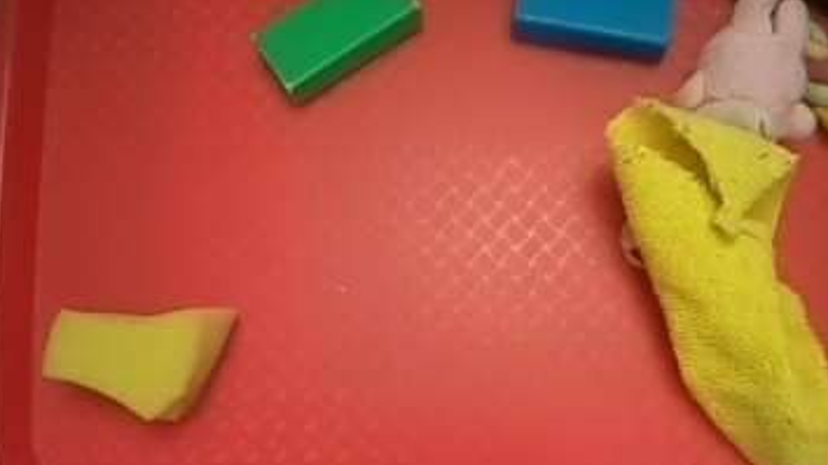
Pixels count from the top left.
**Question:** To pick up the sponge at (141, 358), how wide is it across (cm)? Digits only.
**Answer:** 3.8

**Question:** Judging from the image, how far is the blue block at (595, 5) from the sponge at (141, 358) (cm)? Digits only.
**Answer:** 21.4

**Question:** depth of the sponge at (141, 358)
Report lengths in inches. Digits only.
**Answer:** 10.7

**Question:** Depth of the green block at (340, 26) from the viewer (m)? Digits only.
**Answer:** 0.293

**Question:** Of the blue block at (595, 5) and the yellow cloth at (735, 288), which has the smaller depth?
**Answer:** yellow cloth

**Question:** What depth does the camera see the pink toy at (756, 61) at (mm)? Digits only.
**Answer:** 275

